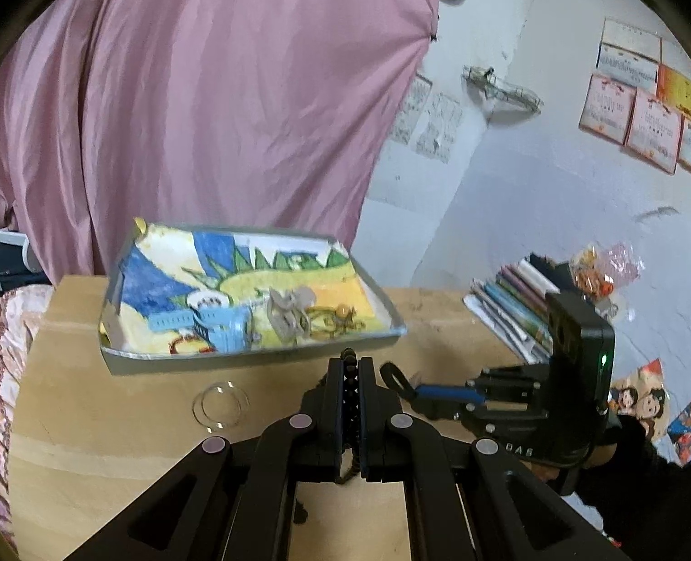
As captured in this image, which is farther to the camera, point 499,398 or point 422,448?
point 499,398

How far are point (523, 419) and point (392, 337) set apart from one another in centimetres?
20.6

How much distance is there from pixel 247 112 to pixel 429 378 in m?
0.767

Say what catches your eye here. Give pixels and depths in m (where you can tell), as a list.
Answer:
- hair tie (393, 375)
- tray (254, 355): 0.248 m
- black bead necklace (351, 389)

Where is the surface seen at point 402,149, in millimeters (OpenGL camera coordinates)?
(214, 500, -968)

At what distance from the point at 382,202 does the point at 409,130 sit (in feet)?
1.027

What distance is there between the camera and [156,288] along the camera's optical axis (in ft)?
0.947

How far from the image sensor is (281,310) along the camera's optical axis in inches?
11.37

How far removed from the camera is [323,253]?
0.489 m

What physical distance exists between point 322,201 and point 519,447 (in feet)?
2.903

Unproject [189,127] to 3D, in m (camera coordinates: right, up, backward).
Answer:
(-0.433, 0.435, -0.609)

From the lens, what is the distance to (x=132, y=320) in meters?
0.229

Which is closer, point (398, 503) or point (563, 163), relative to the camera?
point (398, 503)

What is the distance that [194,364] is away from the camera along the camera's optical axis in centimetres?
22.0

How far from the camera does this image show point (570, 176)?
0.704 metres

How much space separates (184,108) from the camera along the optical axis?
1.868 ft

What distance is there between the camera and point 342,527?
154mm

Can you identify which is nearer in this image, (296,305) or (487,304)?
(296,305)
